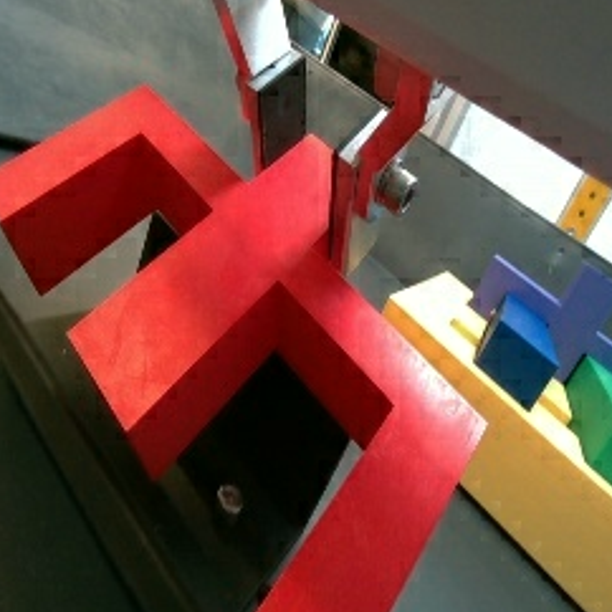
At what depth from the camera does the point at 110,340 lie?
10.4 centimetres

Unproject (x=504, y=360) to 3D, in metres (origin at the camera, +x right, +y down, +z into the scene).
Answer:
(0.123, 0.025, 0.249)

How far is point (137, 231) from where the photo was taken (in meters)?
0.273

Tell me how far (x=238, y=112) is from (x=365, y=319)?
427 millimetres

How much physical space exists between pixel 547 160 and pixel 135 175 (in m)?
1.018

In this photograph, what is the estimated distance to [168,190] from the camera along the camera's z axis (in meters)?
0.147

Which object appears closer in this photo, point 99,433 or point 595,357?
point 99,433

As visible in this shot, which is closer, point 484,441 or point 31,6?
point 484,441

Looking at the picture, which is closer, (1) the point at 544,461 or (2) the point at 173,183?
(2) the point at 173,183

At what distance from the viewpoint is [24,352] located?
0.104 metres

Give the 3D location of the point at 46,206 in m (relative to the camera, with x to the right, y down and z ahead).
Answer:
(-0.088, -0.025, 0.129)

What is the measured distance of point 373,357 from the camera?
11.0 cm

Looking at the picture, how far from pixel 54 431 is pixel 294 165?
0.098 m

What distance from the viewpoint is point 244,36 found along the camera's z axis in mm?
119

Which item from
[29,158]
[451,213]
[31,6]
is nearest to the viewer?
[29,158]

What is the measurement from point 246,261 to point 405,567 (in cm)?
7.4

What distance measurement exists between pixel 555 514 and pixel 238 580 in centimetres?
19.4

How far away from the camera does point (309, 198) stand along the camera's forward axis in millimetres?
136

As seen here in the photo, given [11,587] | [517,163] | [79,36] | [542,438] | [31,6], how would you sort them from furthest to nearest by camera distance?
[517,163], [79,36], [31,6], [542,438], [11,587]

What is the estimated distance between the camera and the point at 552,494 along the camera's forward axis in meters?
0.230

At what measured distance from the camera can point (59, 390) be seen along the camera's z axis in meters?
0.103

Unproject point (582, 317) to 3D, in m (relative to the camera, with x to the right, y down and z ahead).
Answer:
(0.237, 0.007, 0.344)

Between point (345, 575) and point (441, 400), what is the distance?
4.2 cm
